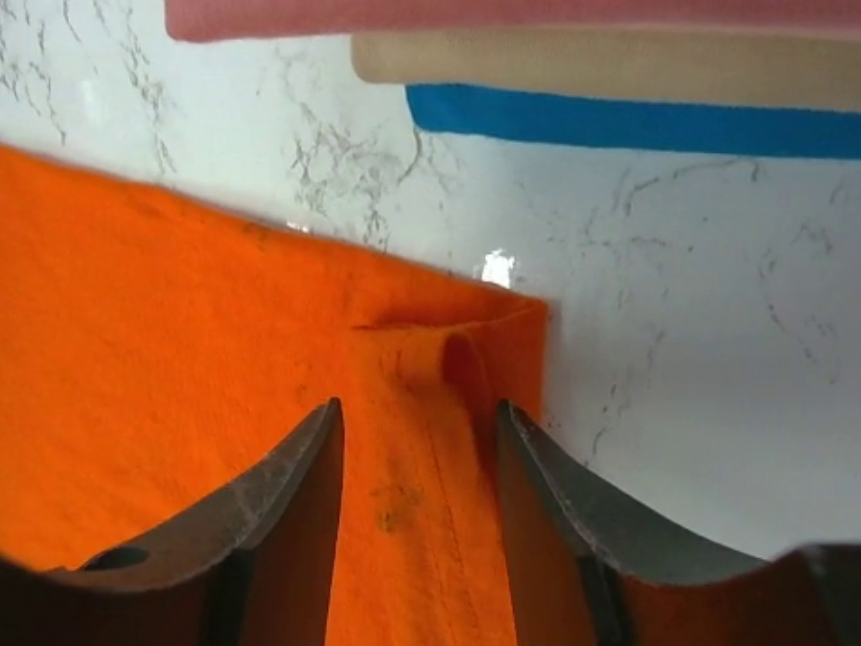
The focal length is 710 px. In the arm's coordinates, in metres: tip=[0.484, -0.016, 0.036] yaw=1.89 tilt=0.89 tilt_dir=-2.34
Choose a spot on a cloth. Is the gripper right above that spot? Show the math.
Cloth: pixel (82, 345)
Where the gripper would land: (433, 419)
Offset right in the image ≈ -0.150 m
Offset up in the image ≈ 0.005 m
Image right, in the arm's axes = (cos(yaw), sin(yaw)) = (cos(1.89), sin(1.89)) = (-0.314, 0.949)
Image up, in the arm's axes = (-sin(yaw), cos(yaw)) = (-0.949, -0.314)
Move = offset right * image right + offset up * image up = -0.150 * (-0.314, 0.949) + 0.005 * (-0.949, -0.314) = (0.042, -0.144) m
Goal = tip + move = (0.484, -0.016) + (0.042, -0.144) = (0.526, -0.160) m
Distance to move = sqrt(0.042^2 + (-0.144)^2) = 0.150 m
Lined up (within 0.02 m)? 0.150 >= 0.02, so no
